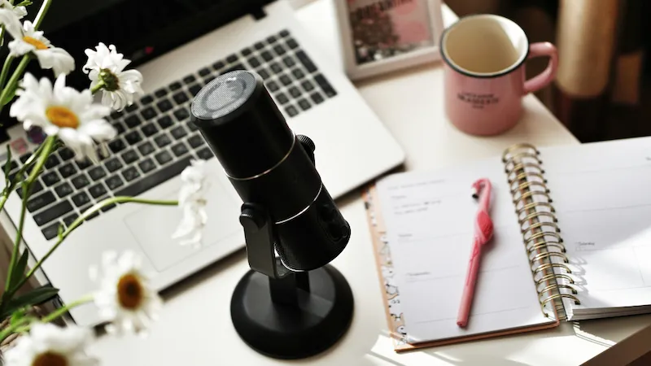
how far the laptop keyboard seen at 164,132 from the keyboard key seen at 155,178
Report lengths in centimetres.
It comes to 5.6 cm.
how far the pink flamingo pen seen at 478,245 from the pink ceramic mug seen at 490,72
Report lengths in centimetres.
It comes to 21.1 cm.
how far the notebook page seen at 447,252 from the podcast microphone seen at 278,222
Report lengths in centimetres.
It comes to 20.4 cm.
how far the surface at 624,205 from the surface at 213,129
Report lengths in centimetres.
It comes to 41.6 cm.
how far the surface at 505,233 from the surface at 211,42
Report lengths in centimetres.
It comes to 38.8 cm.
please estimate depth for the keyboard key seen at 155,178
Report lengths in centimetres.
Around 115.4 cm.
